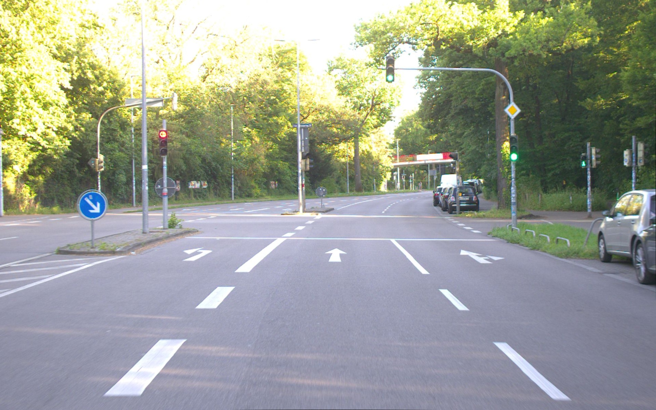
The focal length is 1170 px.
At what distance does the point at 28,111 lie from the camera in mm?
55033

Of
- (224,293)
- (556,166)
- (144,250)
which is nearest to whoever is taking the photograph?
(224,293)

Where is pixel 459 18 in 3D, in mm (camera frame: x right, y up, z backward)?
(5690, 7730, -50005)

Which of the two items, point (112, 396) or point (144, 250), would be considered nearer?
point (112, 396)

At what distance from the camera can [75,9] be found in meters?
55.5

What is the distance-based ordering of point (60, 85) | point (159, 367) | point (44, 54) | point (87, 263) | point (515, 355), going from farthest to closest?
point (60, 85), point (44, 54), point (87, 263), point (515, 355), point (159, 367)

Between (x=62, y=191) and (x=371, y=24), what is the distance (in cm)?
1893

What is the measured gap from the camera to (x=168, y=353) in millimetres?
10670

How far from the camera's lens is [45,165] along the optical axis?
59.7 meters

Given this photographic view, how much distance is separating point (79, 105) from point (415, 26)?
2257 centimetres

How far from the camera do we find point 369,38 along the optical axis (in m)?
54.1

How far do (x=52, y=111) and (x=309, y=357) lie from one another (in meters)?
46.6

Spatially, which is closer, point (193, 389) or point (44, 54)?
point (193, 389)

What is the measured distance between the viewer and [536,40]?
1966 inches

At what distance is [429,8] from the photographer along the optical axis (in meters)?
51.8

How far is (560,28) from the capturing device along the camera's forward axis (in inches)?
1968

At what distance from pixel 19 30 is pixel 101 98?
1425cm

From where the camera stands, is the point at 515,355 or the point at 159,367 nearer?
the point at 159,367

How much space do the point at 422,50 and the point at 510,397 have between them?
1970 inches

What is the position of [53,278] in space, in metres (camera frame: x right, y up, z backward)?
(-4.33, -1.23, -18.61)

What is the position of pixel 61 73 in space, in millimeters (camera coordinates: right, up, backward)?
(-12833, 6126, -56901)

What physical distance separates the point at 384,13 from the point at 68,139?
56.8 ft

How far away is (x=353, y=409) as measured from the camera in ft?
26.4
